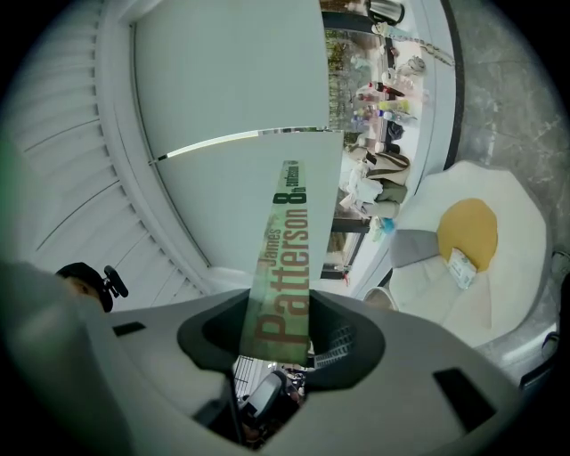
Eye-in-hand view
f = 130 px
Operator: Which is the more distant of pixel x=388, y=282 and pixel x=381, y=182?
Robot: Pixel x=388, y=282
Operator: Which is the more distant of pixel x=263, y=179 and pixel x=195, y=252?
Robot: Pixel x=195, y=252
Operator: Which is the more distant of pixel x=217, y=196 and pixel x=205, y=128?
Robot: Pixel x=217, y=196
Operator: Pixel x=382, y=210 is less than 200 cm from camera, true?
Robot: Yes
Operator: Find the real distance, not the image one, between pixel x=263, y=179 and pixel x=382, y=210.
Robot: 89.1 cm
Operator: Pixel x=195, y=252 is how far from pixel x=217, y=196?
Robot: 121.4 cm
